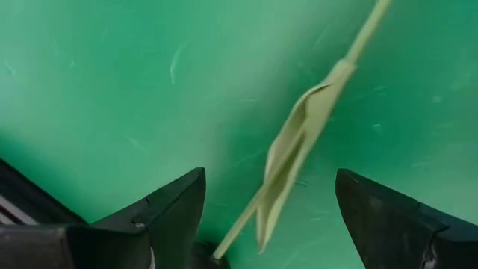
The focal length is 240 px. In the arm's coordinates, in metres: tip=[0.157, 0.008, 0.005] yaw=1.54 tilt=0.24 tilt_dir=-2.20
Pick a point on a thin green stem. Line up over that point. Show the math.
Thin green stem: pixel (299, 142)
Going straight down, the gripper lands at: (267, 166)
Gap right in the image: about 0.016 m
Gap up in the image: about 0.013 m
Image right, in the arm's axes = (cos(yaw), sin(yaw)) = (cos(1.54), sin(1.54)) = (0.031, 1.000)
Image up, in the arm's axes = (-sin(yaw), cos(yaw)) = (-1.000, 0.031)
Move = gap right * image right + gap up * image up = 0.016 * (0.031, 1.000) + 0.013 * (-1.000, 0.031) = (-0.013, 0.016) m
New position = tip + move = (0.157, 0.008) + (-0.013, 0.016) = (0.144, 0.024) m
Length of the move = sqrt((-0.013)^2 + 0.016^2) = 0.021 m
Lined up before the move (within 0.02 m)? 0.021 >= 0.02, so no
